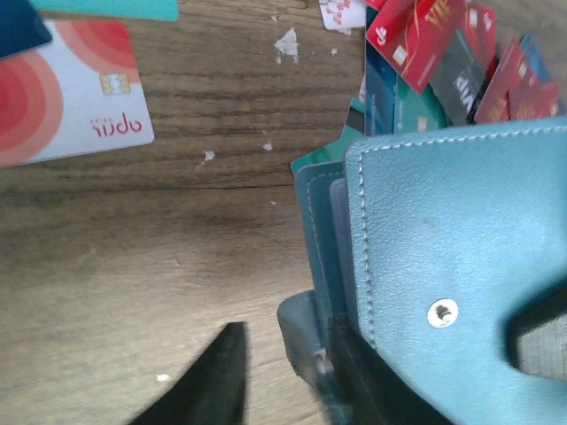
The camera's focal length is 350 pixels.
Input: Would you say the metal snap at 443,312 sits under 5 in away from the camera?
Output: Yes.
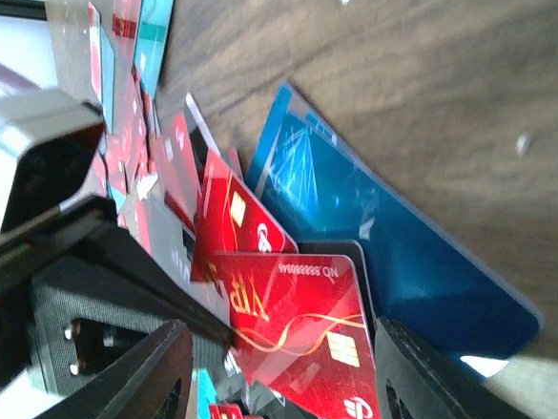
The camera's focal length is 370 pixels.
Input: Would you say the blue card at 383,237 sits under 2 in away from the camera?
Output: No.
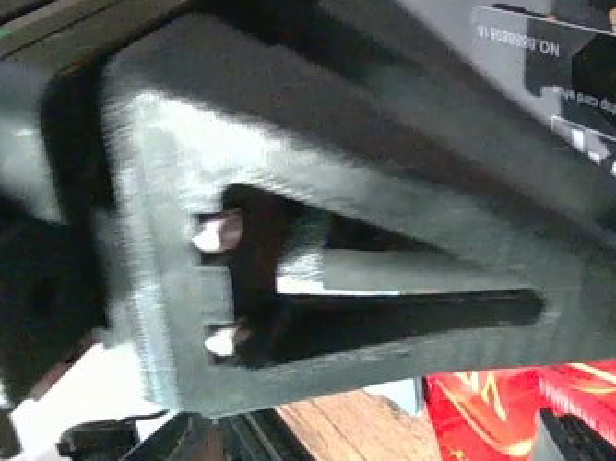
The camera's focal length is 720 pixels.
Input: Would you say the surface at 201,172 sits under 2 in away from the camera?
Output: No.
